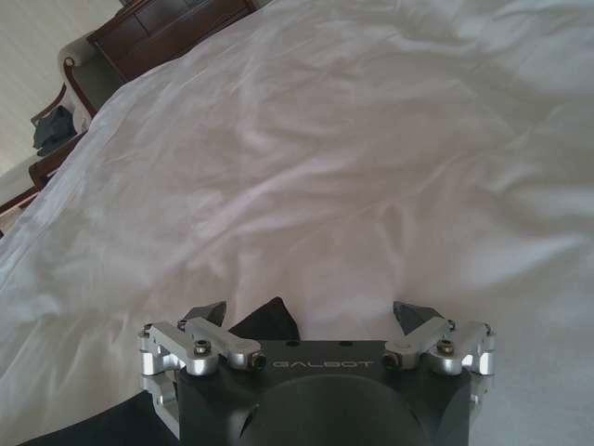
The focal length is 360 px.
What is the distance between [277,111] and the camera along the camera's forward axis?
49.6cm

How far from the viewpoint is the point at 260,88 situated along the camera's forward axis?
0.585 m

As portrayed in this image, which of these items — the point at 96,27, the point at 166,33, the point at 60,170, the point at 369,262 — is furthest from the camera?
the point at 96,27

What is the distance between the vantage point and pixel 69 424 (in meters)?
0.290

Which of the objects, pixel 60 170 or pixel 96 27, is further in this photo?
pixel 96 27

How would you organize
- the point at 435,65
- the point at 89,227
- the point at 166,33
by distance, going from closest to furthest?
1. the point at 435,65
2. the point at 89,227
3. the point at 166,33

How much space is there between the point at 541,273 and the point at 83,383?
0.353 metres

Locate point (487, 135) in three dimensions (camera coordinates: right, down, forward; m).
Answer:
(0.151, -0.070, 0.279)

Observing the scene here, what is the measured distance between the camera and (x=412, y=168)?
300 mm

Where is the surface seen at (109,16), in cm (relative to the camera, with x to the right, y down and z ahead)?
(-146.5, -167.6, 287.7)

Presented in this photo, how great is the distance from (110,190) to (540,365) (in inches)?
24.51

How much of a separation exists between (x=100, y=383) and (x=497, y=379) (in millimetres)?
299

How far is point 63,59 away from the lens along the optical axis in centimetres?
240.0

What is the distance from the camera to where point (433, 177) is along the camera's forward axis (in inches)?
10.83

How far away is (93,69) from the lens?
2.692 metres

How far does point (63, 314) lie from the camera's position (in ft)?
1.386

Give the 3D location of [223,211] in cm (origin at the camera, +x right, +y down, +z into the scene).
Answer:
(-7.6, -1.6, 40.1)

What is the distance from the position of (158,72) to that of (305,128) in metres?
1.047

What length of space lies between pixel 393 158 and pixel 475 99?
3.43 inches

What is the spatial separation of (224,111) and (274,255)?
1.235 feet

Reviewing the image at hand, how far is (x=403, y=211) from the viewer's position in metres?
0.264

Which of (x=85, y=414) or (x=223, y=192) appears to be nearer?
(x=85, y=414)

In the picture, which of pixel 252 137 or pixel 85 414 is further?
pixel 252 137
